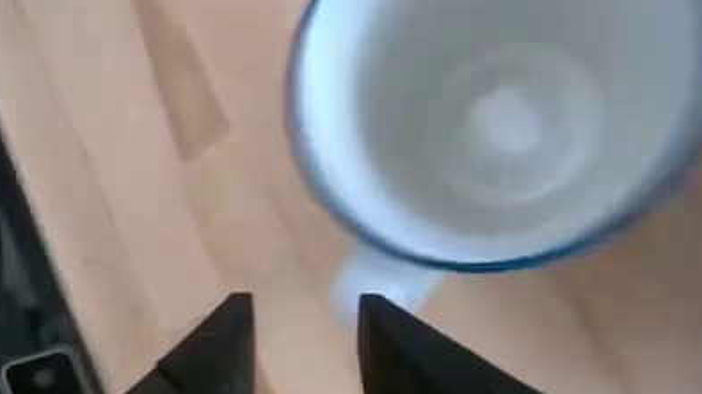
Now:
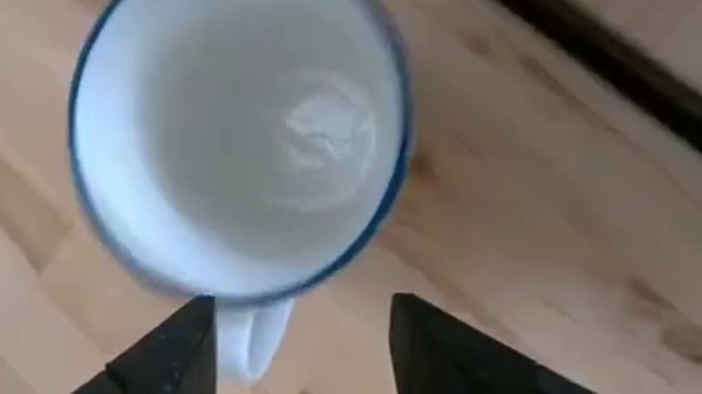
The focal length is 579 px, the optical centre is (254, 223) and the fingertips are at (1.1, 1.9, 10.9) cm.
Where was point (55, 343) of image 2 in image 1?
[172, 236]
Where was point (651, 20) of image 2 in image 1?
out of view
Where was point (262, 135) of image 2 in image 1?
[453, 110]
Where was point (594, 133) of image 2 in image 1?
out of view
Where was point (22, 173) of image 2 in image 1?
[202, 66]
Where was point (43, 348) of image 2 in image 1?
[160, 240]
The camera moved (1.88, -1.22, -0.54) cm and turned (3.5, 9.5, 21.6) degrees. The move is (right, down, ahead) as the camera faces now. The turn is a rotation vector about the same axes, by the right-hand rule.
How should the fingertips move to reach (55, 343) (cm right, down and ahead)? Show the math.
In image 1: (172, 236)
Lens distortion: small
Corrected for the turn = (172, 236) rotated by (-3.5, -9.5, -21.6) degrees = (90, 321)
Disparity in x = 90 − 55 = 35 px
Pixels from centre = 90 − 254 = -164 px
Depth = (focal length × move right − pixels from centre × move ahead) ÷ disparity = (579 × 1.88 − (-164) × (-0.54)) ÷ 35 = (1088.52 − 88.56) ÷ 35 = 999.96 ÷ 35 = 28.6 cm
Right of the camera = (x − centre x) × depth ÷ focal length = (55 − 254) × 28.6 ÷ 579 = -9.8 cm
Down from the camera = (y − centre y) × depth ÷ focal length = (343 − 223) × 28.6 ÷ 579 = 5.9 cm
Offset = (right, down, depth) − fingertips = (-9.8, 5.9, 28.6) − (1.1, 1.9, 10.9) = (-10.9, 4.0, 17.7) cm
Is that point where the fingertips would close? no
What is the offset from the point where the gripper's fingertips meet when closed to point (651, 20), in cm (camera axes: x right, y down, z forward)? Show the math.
In image 1: out of view, so can't triangulate
Depth by eye ≈ 19.4 cm
Right of the camera ≈ 13.5 cm
Down from the camera ≈ -6.9 cm
Offset = (right, down, depth) − fingertips = (13.5, -6.9, 19.4) − (1.1, 1.9, 10.9) = (12.4, -8.8, 8.5) cm
Is that point where the fingertips would close? no
